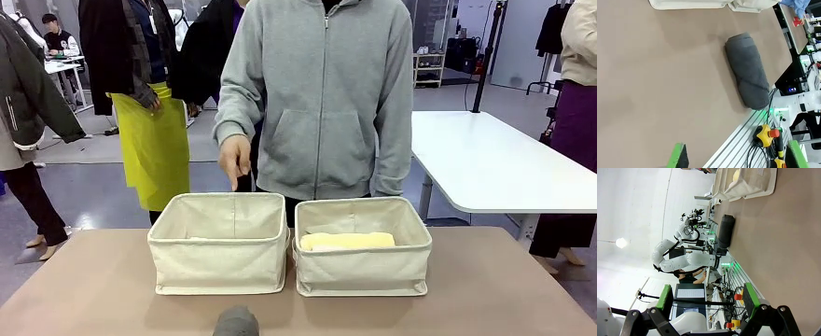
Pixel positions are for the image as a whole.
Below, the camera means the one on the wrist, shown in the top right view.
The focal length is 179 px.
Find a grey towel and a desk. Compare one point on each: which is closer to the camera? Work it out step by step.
Grey towel: at (747, 70), depth ≈ 44.4 cm
Desk: at (641, 84), depth ≈ 26.1 cm
Compare the depths: 26.1 < 44.4
Closer to the camera: desk
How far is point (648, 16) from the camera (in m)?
0.285
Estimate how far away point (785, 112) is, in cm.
96.6
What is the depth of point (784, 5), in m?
1.859
